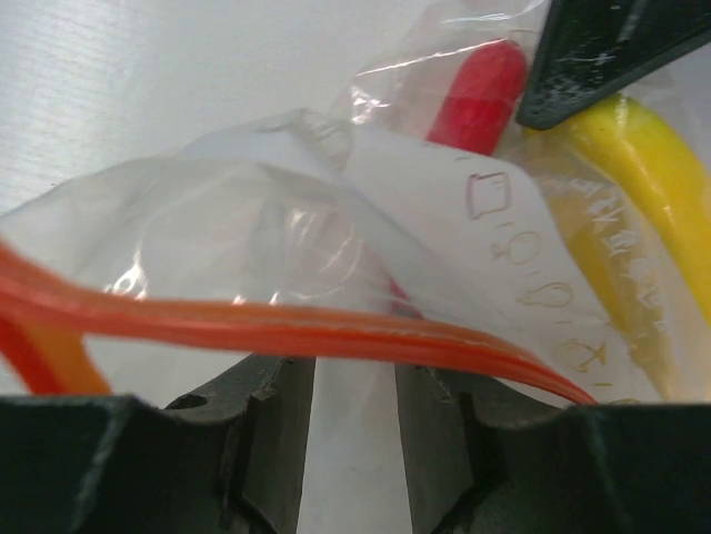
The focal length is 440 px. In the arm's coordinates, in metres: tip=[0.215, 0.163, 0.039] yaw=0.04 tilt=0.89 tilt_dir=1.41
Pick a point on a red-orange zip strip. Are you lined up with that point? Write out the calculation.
Red-orange zip strip: pixel (278, 322)
Spot straight below the gripper: (353, 315)
Gap right in the image ~ -0.028 m
Gap up in the image ~ 0.003 m
Image right, in the arm's axes = (cos(yaw), sin(yaw)) = (cos(0.04), sin(0.04)) = (0.999, 0.040)
Image up, in the arm's axes = (-sin(yaw), cos(yaw)) = (-0.040, 0.999)
Move = gap right * image right + gap up * image up = -0.028 * (0.999, 0.040) + 0.003 * (-0.040, 0.999) = (-0.028, 0.002) m
New position = tip + move = (0.215, 0.163) + (-0.028, 0.002) = (0.187, 0.165) m
Distance to move = sqrt((-0.028)**2 + 0.002**2) = 0.028 m
Lined up (within 0.02 m)? 0.028 >= 0.02, so no
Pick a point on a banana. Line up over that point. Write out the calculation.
Banana: pixel (650, 190)
Spot straight below the gripper: (353, 315)
Gap right in the image ~ 0.105 m
Gap up in the image ~ 0.044 m
Image right, in the arm's axes = (cos(yaw), sin(yaw)) = (cos(0.04), sin(0.04)) = (0.999, 0.040)
Image up, in the arm's axes = (-sin(yaw), cos(yaw)) = (-0.040, 0.999)
Move = gap right * image right + gap up * image up = 0.105 * (0.999, 0.040) + 0.044 * (-0.040, 0.999) = (0.103, 0.048) m
New position = tip + move = (0.215, 0.163) + (0.103, 0.048) = (0.318, 0.211) m
Distance to move = sqrt(0.103**2 + 0.048**2) = 0.114 m
Lined up before the move (within 0.02 m)? 0.114 >= 0.02, so no
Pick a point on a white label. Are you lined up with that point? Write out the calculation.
White label: pixel (499, 246)
Spot straight below the gripper: (353, 315)
Gap right in the image ~ 0.026 m
Gap up in the image ~ 0.023 m
Image right, in the arm's axes = (cos(yaw), sin(yaw)) = (cos(0.04), sin(0.04)) = (0.999, 0.040)
Image up, in the arm's axes = (-sin(yaw), cos(yaw)) = (-0.040, 0.999)
Move = gap right * image right + gap up * image up = 0.026 * (0.999, 0.040) + 0.023 * (-0.040, 0.999) = (0.025, 0.024) m
New position = tip + move = (0.215, 0.163) + (0.025, 0.024) = (0.240, 0.187) m
Distance to move = sqrt(0.025**2 + 0.024**2) = 0.035 m
Lined up (within 0.02 m)? 0.035 >= 0.02, so no
